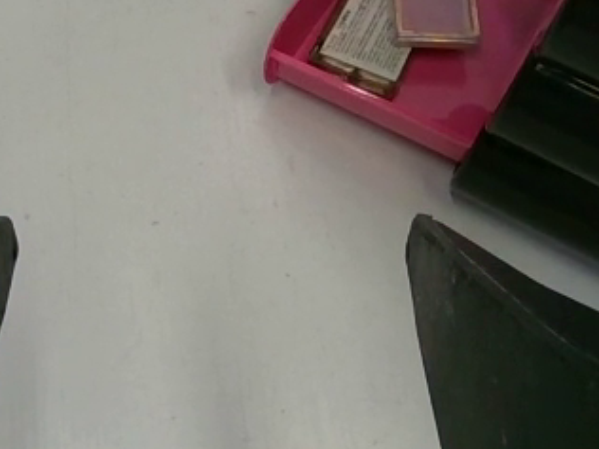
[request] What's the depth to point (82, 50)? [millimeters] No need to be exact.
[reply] Roughly 413 millimetres.
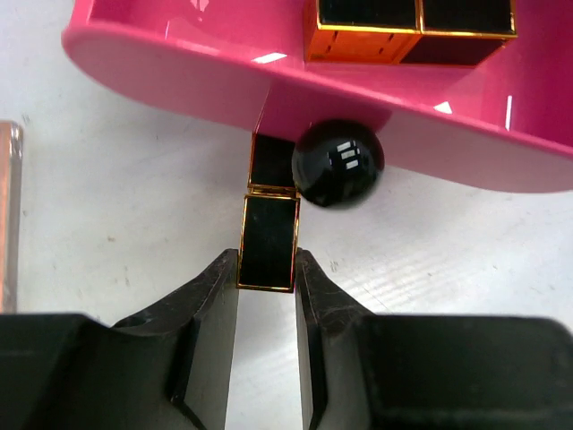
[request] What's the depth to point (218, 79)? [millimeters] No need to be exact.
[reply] Roughly 101 millimetres.
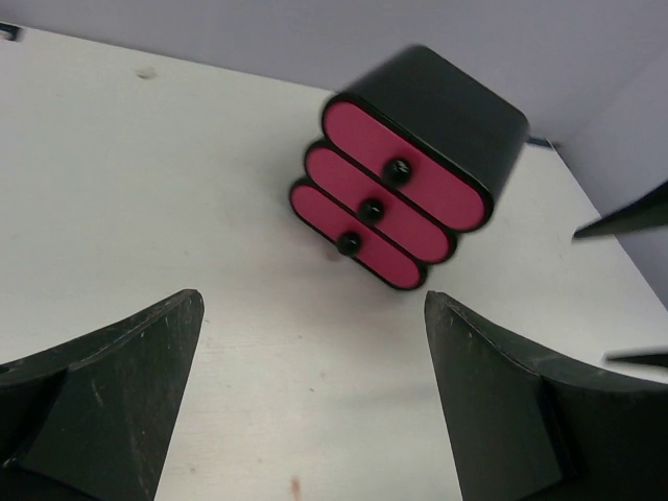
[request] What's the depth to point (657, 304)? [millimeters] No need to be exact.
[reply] Roughly 683 millimetres.
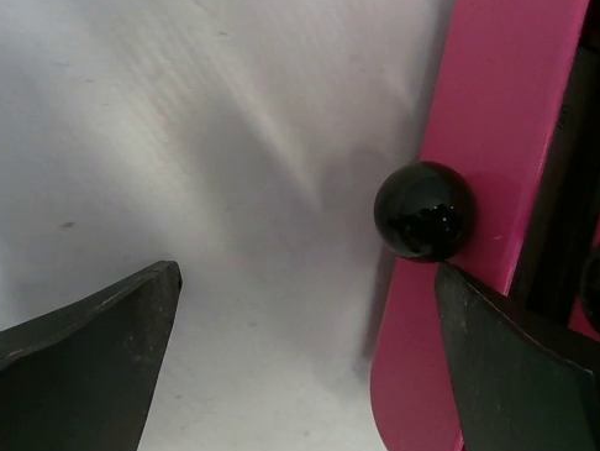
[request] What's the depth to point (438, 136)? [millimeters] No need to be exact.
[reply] Roughly 155 millimetres.
